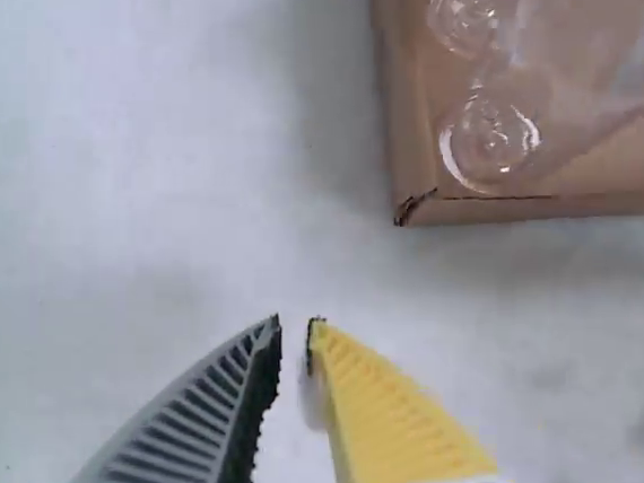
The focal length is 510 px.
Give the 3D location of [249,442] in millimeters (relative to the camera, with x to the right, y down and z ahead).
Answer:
(-14, 37, 94)

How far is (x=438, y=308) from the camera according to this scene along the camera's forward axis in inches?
7.16

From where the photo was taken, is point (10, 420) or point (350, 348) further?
point (10, 420)

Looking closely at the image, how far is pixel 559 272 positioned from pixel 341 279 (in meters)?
0.078

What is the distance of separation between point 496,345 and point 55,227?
163 millimetres

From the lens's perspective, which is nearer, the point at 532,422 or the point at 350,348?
the point at 350,348

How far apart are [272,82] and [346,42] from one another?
1.28 inches

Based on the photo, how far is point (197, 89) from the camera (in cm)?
19.3

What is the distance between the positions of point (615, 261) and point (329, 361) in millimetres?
129

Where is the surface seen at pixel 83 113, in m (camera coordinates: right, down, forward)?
(-0.089, -0.048, 0.191)

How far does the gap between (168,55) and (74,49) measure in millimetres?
36

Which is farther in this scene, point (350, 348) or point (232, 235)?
point (232, 235)

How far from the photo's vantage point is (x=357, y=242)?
0.608ft

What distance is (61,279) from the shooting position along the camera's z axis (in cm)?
18.2

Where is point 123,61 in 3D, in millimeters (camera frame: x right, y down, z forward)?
(-75, -68, 195)

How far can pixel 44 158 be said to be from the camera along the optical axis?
18.9 centimetres

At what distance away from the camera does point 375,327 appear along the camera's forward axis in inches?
7.10

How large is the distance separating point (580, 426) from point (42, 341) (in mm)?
189

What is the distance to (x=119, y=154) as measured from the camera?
0.620 ft

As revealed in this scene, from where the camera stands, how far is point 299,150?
19.0 cm

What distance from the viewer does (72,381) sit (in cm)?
17.6
